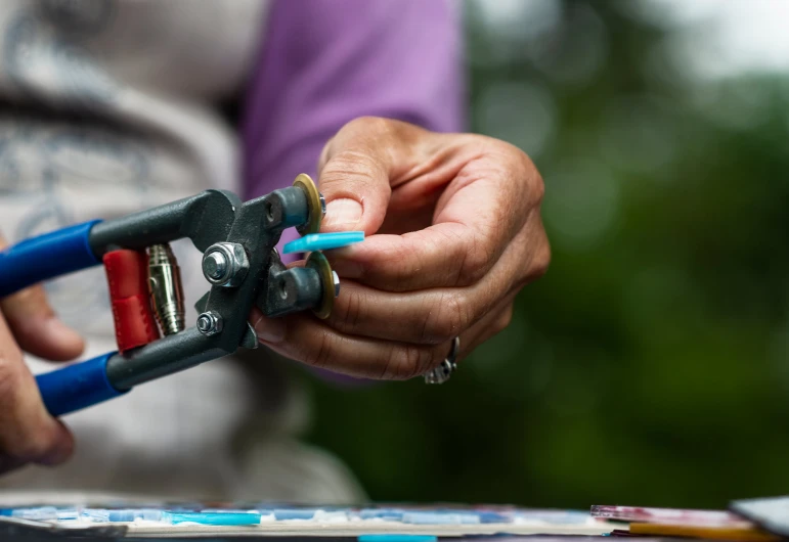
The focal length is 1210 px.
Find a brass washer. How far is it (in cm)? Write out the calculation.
Position in the image: (324, 282)
Opposite edges: (318, 252), (327, 317)
Size in pixels = sqrt((327 - 318)^2 + (317 - 252)^2) = 66 px
Actual size: about 2.1 cm
Depth = focal length * actual size / size in pixels = 1210 * 2.1 / 66 = 38.5 cm
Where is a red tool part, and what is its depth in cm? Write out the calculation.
Position in the image: (130, 299)
Opposite edges: (123, 251), (137, 346)
Size in pixels = sqrt((137 - 123)^2 + (346 - 251)^2) = 96 px
Actual size: about 3.5 cm
Depth = focal length * actual size / size in pixels = 1210 * 3.5 / 96 = 44.1 cm
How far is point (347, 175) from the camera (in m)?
0.42
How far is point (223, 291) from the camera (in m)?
0.41
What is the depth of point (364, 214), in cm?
41.1
